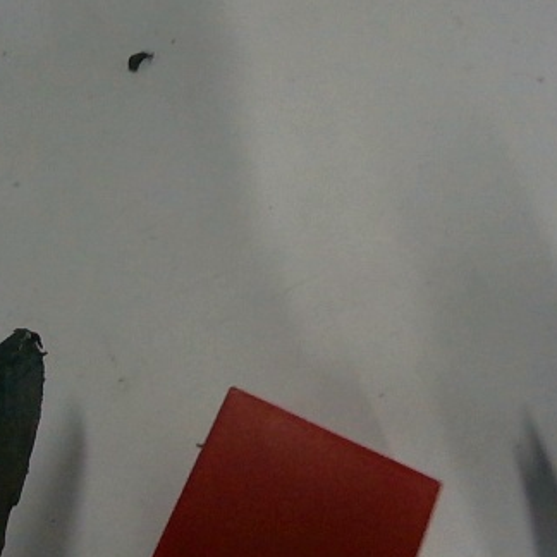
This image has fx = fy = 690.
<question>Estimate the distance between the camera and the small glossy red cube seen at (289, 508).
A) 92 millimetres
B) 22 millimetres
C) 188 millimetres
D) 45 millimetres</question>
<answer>A</answer>
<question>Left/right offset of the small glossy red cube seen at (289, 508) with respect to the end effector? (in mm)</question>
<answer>left by 6 millimetres</answer>
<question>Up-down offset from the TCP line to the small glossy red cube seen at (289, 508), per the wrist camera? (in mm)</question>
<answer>down by 10 millimetres</answer>
